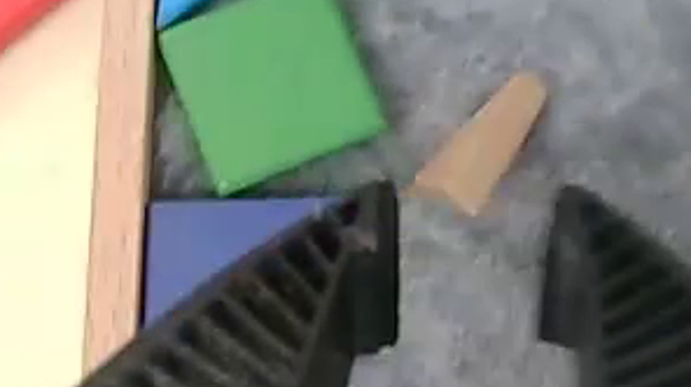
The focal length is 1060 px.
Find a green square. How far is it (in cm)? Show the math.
Position in the image: (269, 71)
Edge pixels: (188, 115), (355, 48)
Size in pixels = √((355 - 188)² + (115 - 48)²) = 180 px
Actual size ≈ 3.5 cm
Distance from the camera = focal length · actual size / size in pixels = 1060 · 3.5 / 180 = 20.6 cm
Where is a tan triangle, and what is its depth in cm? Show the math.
Position in the image: (470, 164)
Edge pixels: (444, 198), (543, 83)
Size in pixels = √((543 - 444)² + (198 - 83)²) = 152 px
Actual size ≈ 3.2 cm
Distance from the camera = focal length · actual size / size in pixels = 1060 · 3.2 / 152 = 22.3 cm
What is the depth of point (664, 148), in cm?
22.6
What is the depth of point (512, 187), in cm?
22.1
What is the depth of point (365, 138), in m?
0.213
